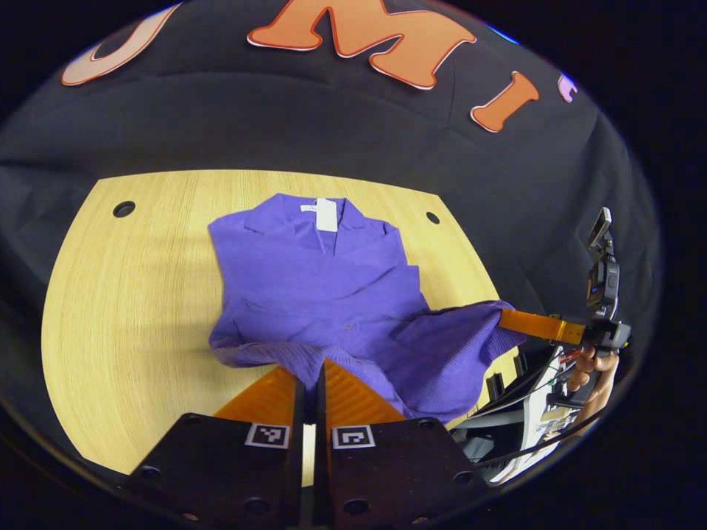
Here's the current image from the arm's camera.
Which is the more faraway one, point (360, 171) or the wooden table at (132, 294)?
point (360, 171)

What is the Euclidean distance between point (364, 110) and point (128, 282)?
65.0 cm

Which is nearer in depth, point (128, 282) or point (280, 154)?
point (128, 282)

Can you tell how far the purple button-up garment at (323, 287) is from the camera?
43.2 cm

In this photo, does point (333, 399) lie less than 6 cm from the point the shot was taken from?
no

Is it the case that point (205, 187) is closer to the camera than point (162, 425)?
no

